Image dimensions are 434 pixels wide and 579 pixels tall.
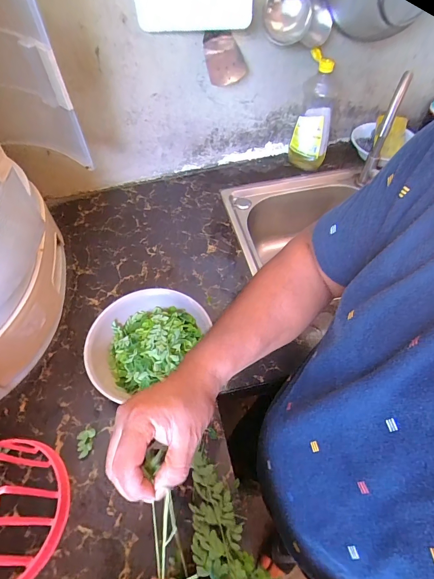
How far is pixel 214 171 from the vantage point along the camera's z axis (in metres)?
0.898

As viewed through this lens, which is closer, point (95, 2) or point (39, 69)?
point (39, 69)

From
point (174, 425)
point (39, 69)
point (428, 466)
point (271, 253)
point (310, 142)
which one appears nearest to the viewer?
point (428, 466)

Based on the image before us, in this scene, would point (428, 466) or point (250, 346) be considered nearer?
point (428, 466)

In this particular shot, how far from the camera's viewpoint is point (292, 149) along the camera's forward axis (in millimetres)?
870

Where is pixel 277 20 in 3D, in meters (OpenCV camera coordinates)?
(0.129, -0.574, 0.711)

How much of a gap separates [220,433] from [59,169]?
2.232 ft

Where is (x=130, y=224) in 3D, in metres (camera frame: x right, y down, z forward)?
(-0.201, -0.152, 0.777)

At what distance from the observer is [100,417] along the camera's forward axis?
0.518 m

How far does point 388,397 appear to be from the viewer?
27.0cm

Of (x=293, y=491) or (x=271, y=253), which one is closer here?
(x=293, y=491)

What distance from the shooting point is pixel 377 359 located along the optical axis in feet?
0.924

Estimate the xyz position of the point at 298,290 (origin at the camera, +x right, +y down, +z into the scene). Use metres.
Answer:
(0.104, 0.001, 0.426)

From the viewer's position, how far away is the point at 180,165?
0.863 metres

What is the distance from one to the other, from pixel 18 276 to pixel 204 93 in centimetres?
57.3

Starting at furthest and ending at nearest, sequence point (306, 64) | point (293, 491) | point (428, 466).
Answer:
point (306, 64) → point (293, 491) → point (428, 466)

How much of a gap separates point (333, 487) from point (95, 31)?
2.644 ft

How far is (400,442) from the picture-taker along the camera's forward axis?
266mm

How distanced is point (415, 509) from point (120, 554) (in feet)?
1.192

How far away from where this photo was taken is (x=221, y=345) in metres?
0.369

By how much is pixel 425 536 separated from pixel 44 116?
2.504ft

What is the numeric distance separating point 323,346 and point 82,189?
71.3 cm

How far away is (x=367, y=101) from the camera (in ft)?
2.865
